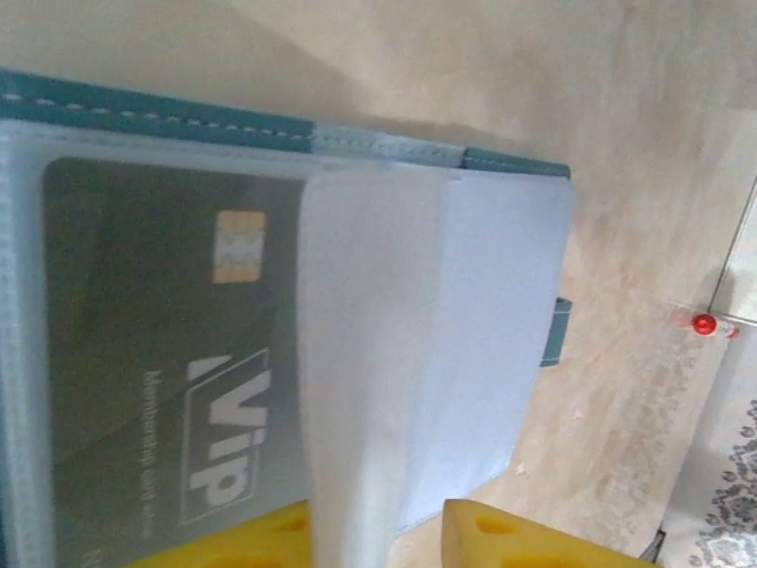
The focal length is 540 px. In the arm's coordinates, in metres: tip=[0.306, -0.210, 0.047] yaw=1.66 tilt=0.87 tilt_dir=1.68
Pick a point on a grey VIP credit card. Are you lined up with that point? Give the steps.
Grey VIP credit card: at (167, 366)
Where the gripper would land if it went straight down: (304, 467)
Error right in the image ≈ -0.023 m
Error up in the image ≈ 0.032 m
Image right, in the arm's axes = (cos(yaw), sin(yaw)) = (cos(1.66), sin(1.66)) = (-0.089, 0.996)
Image up, in the arm's axes = (-sin(yaw), cos(yaw)) = (-0.996, -0.089)
Move = error right × image right + error up × image up = -0.023 × (-0.089, 0.996) + 0.032 × (-0.996, -0.089) = (-0.030, -0.026) m
Goal = tip + move = (0.306, -0.210) + (-0.030, -0.026) = (0.276, -0.236) m
Length of the move = √((-0.030)² + (-0.026)²) = 0.040 m
Lined up (within 0.02 m)? 0.040 ≥ 0.02, so no
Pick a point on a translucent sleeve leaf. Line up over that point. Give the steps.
Translucent sleeve leaf: at (370, 339)
Where the gripper would land if it went straight down: (304, 467)
Error right in the image ≈ 0.018 m
Error up in the image ≈ 0.022 m
Image right, in the arm's axes = (cos(yaw), sin(yaw)) = (cos(1.66), sin(1.66)) = (-0.089, 0.996)
Image up, in the arm's axes = (-sin(yaw), cos(yaw)) = (-0.996, -0.089)
Move = error right × image right + error up × image up = 0.018 × (-0.089, 0.996) + 0.022 × (-0.996, -0.089) = (-0.024, 0.016) m
Goal = tip + move = (0.306, -0.210) + (-0.024, 0.016) = (0.282, -0.194) m
Length of the move = √((-0.024)² + 0.016²) = 0.029 m
Lined up before the move (within 0.02 m)? 0.029 ≥ 0.02, so no
